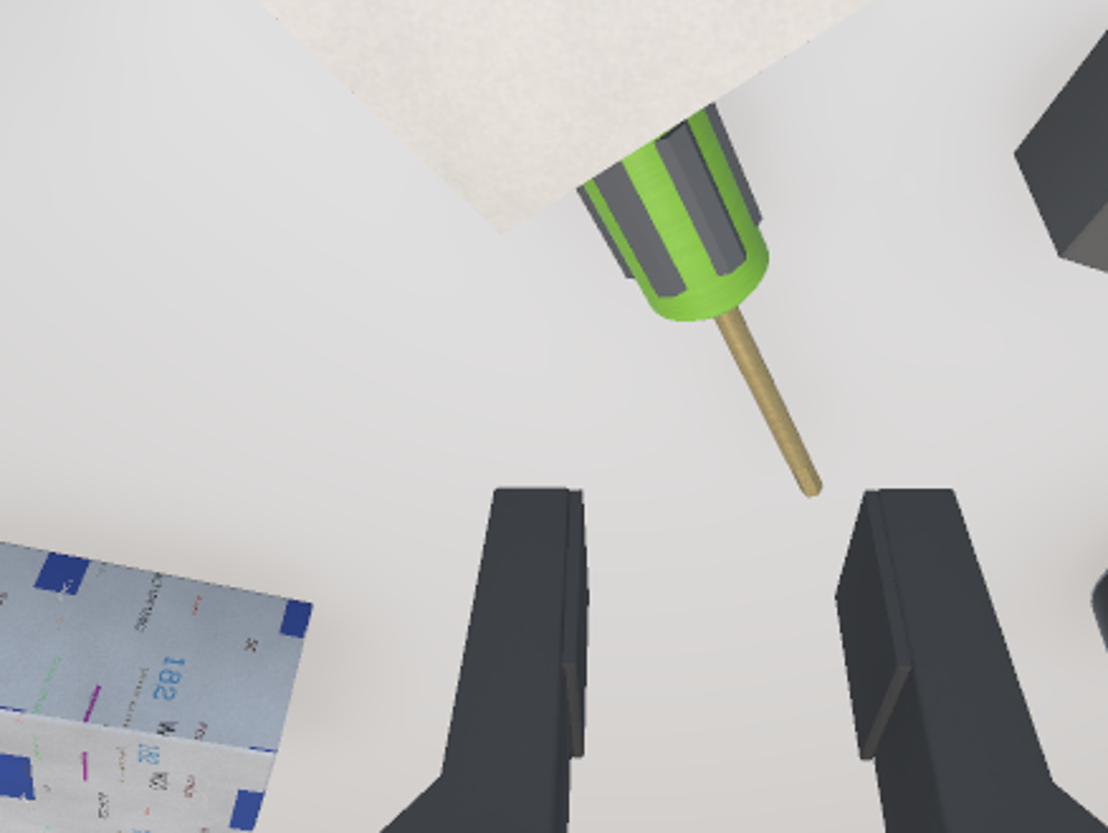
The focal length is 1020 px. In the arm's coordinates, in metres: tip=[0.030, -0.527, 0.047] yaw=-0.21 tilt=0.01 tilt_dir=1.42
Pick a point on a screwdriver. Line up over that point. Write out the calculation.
Screwdriver: pixel (696, 249)
Going straight down, the gripper lands at: (697, 259)
Offset right in the picture ≈ 0.000 m
Offset up in the picture ≈ 0.002 m
Picture right, in the arm's axes = (cos(yaw), sin(yaw)) = (cos(-0.21), sin(-0.21)) = (0.978, -0.208)
Picture up, in the arm's axes = (-sin(yaw), cos(yaw)) = (0.208, 0.978)
Move = offset right * picture right + offset up * picture up = 0.000 * (0.978, -0.208) + 0.002 * (0.208, 0.978) = (0.000, 0.002) m
Target = tip + move = (0.030, -0.527) + (0.000, 0.002) = (0.030, -0.525) m
Distance to move = sqrt(0.000^2 + 0.002^2) = 0.002 m
Lined up before the move (within 0.02 m)? 0.002 < 0.02, so yes
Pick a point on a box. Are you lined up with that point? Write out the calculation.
Box: pixel (99, 702)
Going straight down, the gripper lands at: (697, 259)
Offset right in the picture ≈ -0.134 m
Offset up in the picture ≈ -0.121 m
Picture right, in the arm's axes = (cos(yaw), sin(yaw)) = (cos(-0.21), sin(-0.21)) = (0.978, -0.208)
Picture up, in the arm's axes = (-sin(yaw), cos(yaw)) = (0.208, 0.978)
Move = offset right * picture right + offset up * picture up = -0.134 * (0.978, -0.208) + (-0.121) * (0.208, 0.978) = (-0.156, -0.090) m
Target = tip + move = (0.030, -0.527) + (-0.156, -0.090) = (-0.126, -0.617) m
Distance to move = sqrt((-0.156)^2 + (-0.090)^2) = 0.180 m
Lined up (within 0.02 m)? 0.180 >= 0.02, so no
